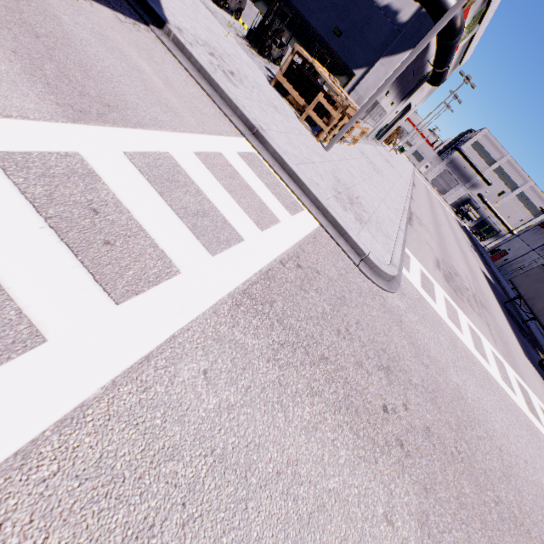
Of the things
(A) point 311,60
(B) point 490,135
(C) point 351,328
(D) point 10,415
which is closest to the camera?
(D) point 10,415

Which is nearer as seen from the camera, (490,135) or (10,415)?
(10,415)

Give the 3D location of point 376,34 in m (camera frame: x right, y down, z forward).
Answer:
(5.44, -12.30, 14.09)

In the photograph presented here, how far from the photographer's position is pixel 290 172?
22.9 feet

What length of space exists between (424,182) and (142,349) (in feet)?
213

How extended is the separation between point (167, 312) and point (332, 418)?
94.1 inches

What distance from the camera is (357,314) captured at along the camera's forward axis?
5328 mm

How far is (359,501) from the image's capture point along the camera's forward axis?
2.96m

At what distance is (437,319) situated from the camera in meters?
8.52

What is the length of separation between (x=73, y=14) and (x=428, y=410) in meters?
9.62

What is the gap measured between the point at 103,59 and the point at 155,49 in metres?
2.26

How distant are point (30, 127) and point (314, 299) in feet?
14.1

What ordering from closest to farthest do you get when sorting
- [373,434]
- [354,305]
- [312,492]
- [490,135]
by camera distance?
[312,492] < [373,434] < [354,305] < [490,135]

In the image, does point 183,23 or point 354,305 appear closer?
point 354,305

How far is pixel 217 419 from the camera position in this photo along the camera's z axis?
2.49 m

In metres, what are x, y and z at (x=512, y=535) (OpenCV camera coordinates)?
(3.95, 4.32, 4.47)

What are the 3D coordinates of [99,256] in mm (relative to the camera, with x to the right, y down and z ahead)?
(-1681, -153, 2643)

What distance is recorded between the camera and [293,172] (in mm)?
6922

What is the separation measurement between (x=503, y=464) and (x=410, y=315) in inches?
137

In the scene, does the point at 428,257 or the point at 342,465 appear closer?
the point at 342,465

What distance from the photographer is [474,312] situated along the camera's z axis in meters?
12.9

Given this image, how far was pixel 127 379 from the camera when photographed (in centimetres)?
221

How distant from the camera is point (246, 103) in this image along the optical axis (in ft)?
24.7
